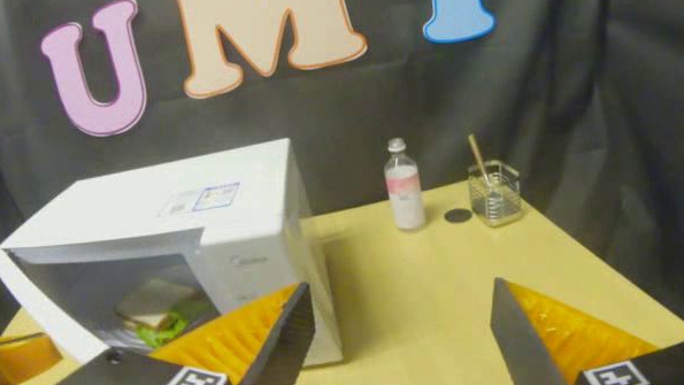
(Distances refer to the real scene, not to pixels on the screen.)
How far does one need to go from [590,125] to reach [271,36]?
78.4 centimetres

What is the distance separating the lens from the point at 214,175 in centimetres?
46.3

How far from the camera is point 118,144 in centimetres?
71.4

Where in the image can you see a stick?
(477, 154)

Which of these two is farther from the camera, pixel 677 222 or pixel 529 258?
pixel 677 222

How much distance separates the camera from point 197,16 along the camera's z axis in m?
0.592

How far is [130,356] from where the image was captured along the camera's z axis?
0.081 m

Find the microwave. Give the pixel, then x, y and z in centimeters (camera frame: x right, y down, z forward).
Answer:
[204, 207], at (-14.7, 2.2, 37.6)

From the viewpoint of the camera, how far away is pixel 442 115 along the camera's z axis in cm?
73.4

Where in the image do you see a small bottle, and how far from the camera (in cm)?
[402,184], 65.0 cm

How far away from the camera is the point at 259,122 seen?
71.1cm

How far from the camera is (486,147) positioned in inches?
30.04

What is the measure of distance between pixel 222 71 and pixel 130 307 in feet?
1.657

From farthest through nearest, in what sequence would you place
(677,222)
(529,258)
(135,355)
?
1. (677,222)
2. (529,258)
3. (135,355)

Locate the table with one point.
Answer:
(422, 287)

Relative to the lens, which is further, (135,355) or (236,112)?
(236,112)

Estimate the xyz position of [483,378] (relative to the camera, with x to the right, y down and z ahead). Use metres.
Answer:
(0.150, 0.255, 0.358)

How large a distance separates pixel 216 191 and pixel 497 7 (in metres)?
0.655

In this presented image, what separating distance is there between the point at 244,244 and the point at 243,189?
0.107 metres

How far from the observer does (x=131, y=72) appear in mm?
641

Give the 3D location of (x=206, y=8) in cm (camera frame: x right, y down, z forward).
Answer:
(-27.3, -37.6, 58.5)
